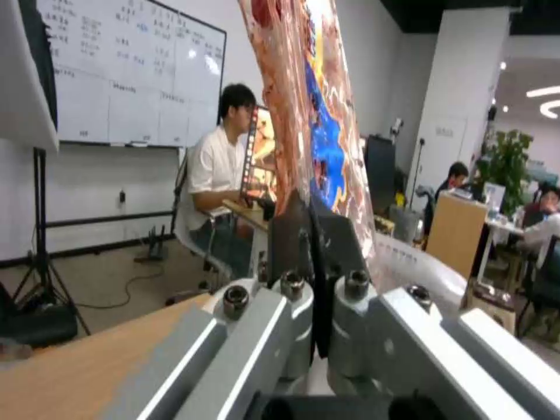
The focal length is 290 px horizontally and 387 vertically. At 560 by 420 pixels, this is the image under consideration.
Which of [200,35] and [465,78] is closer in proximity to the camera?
[200,35]

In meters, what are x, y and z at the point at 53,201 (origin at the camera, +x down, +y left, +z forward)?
(-0.066, 1.906, 2.370)

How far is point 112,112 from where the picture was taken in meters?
2.441

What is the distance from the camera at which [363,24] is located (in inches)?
190.61

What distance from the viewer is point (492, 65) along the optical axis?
15.716 feet

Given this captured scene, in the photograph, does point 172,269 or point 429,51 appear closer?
point 172,269

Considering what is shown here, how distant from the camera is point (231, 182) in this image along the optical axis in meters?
2.050

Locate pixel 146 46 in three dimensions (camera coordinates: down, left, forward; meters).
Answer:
(-1.127, 1.203, 2.556)

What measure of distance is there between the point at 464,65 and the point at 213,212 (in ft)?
17.071

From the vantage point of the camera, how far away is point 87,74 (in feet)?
7.407

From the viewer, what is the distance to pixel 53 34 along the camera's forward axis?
2.043m

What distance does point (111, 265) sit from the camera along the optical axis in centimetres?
257.6

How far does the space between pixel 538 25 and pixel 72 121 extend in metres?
6.561

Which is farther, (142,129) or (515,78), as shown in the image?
(515,78)

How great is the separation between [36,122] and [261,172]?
101.9 cm

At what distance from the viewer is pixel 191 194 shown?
1.905m

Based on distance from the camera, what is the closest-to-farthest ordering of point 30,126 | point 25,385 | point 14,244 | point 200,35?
point 25,385 → point 30,126 → point 14,244 → point 200,35

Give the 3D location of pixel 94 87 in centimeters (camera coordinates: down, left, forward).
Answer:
(-76.7, 152.3, 231.3)

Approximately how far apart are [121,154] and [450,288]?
296.7 cm

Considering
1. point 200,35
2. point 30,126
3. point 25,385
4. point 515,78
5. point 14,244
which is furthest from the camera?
point 515,78

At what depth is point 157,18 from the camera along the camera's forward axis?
8.428 feet

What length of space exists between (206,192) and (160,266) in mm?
1213

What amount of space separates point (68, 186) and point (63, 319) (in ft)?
3.586
